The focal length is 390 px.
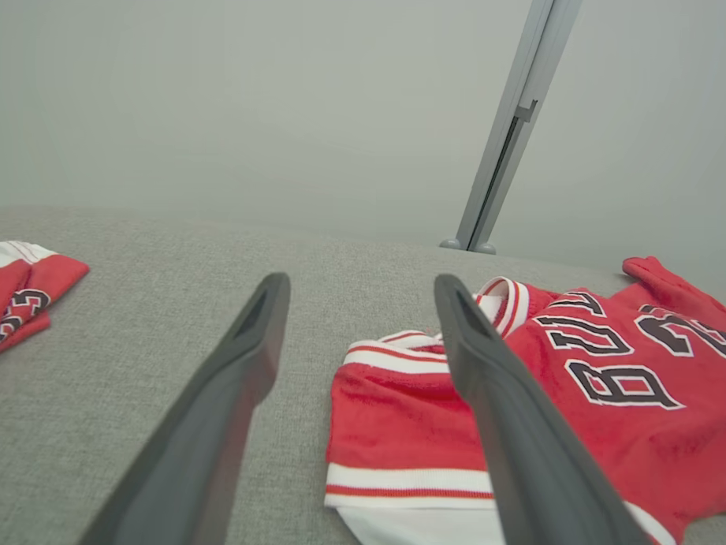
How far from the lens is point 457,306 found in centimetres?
9.2

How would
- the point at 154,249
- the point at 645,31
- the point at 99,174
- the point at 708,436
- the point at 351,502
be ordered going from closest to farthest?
the point at 351,502 → the point at 708,436 → the point at 154,249 → the point at 645,31 → the point at 99,174

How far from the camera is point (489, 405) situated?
0.233 ft

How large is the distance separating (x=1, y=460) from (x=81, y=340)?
75mm

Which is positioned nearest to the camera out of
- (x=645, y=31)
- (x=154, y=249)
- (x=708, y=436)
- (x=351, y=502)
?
(x=351, y=502)

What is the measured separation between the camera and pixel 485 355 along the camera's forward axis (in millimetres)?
76

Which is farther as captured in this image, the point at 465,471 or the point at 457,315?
the point at 465,471

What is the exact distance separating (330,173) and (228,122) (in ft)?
0.602

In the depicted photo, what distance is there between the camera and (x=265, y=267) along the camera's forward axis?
324 mm

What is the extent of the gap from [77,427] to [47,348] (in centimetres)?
6.5

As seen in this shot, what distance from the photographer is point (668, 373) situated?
0.223 meters

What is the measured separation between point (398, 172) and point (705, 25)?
52.0 cm

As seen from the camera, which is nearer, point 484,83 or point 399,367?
point 399,367

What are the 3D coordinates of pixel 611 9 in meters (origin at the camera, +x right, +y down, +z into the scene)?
(0.366, -0.388, 0.530)

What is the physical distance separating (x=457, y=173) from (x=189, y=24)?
18.60 inches

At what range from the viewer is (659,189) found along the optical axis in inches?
26.69

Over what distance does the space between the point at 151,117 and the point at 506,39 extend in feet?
1.863

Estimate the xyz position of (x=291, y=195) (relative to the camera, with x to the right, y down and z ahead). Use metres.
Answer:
(-0.128, -0.138, 0.690)

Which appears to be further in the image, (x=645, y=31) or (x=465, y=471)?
(x=645, y=31)

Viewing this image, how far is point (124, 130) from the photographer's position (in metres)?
0.631

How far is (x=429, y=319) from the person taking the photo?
28.9 centimetres

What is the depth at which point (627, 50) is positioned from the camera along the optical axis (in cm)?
55.8

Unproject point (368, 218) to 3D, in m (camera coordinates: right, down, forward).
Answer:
(0.011, -0.099, 0.712)
